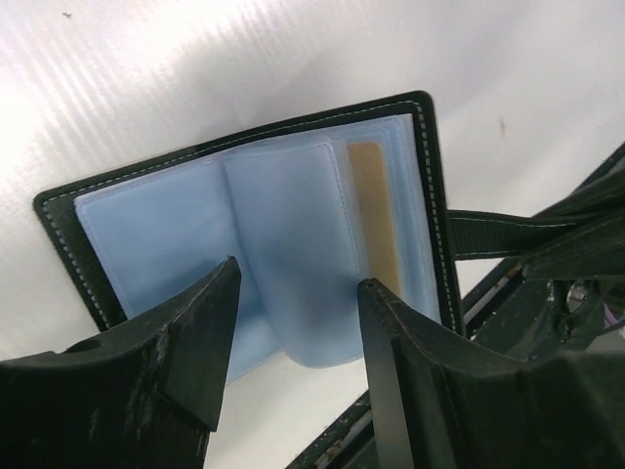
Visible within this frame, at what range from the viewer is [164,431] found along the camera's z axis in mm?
77

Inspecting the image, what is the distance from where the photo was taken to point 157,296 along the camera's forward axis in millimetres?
146

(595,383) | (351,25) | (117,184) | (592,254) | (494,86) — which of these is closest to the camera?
(595,383)

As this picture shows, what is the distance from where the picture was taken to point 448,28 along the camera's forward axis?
7.99 inches

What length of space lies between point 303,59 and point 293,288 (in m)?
0.10

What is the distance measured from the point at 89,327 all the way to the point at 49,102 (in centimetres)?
8.2

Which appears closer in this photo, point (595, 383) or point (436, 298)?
point (595, 383)

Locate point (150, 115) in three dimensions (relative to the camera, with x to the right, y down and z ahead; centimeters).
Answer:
(-6.1, -4.6, 14.1)

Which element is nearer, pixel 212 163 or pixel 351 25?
pixel 212 163

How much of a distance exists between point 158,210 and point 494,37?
0.21 m

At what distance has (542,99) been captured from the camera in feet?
0.84

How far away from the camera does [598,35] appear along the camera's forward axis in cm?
27.2

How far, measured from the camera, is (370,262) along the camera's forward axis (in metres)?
0.14

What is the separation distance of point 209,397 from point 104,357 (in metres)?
0.04

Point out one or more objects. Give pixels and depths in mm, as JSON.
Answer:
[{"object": "tan-gold credit card", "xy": [376, 220], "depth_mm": 136}, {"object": "card holder", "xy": [157, 244], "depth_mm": 143}]

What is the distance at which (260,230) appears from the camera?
14.9 centimetres

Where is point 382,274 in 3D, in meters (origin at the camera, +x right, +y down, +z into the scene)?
(0.025, 0.013, 0.143)

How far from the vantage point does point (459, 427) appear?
0.183 ft
